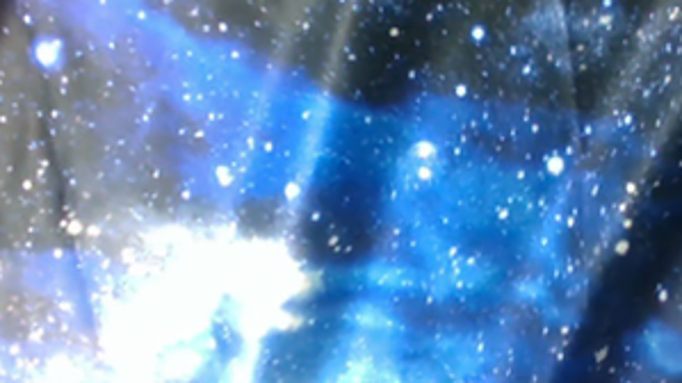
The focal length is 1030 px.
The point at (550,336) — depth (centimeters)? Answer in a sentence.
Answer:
From where the picture was taken, the point at (550,336) is about 38.7 centimeters away.
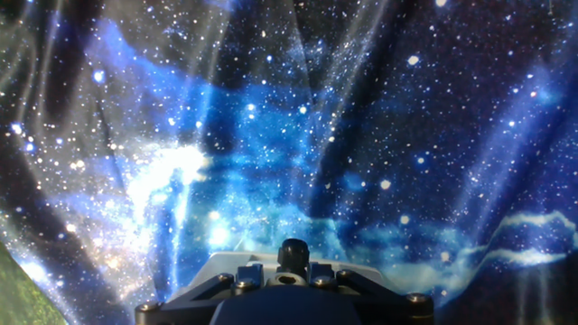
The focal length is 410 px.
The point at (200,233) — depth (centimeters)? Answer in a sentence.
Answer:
From where the picture was taken, the point at (200,233) is about 40.6 centimeters away.
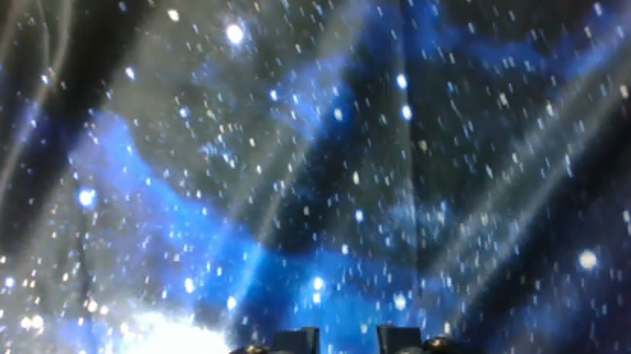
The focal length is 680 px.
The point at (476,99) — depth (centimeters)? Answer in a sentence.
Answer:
From where the picture was taken, the point at (476,99) is about 37.3 centimeters away.
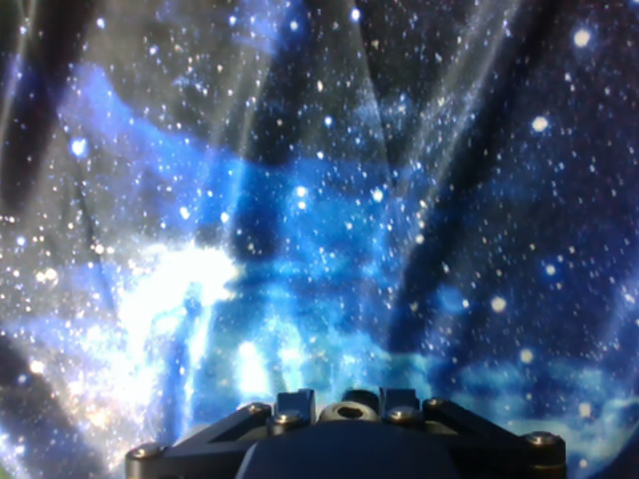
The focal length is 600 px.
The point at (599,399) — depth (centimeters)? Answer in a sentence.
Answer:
From where the picture was taken, the point at (599,399) is about 37.6 centimeters away.
